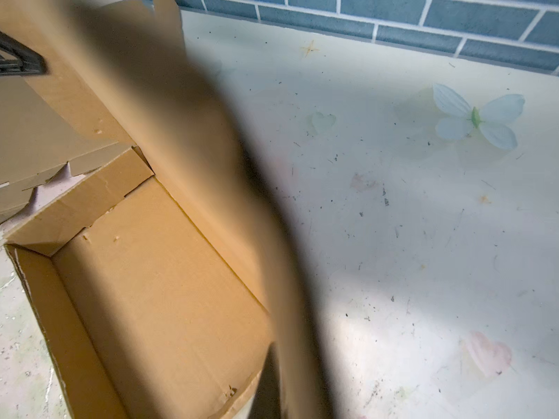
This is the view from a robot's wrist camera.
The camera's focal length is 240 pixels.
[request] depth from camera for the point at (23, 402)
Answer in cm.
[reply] 25.7 cm.
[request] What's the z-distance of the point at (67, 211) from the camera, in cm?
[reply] 28.9 cm.
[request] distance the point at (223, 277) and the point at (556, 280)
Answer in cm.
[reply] 33.8 cm.
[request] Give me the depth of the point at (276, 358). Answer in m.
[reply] 0.082 m.
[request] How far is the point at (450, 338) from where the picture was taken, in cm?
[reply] 22.0 cm.
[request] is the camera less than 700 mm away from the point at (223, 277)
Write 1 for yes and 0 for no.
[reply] 1
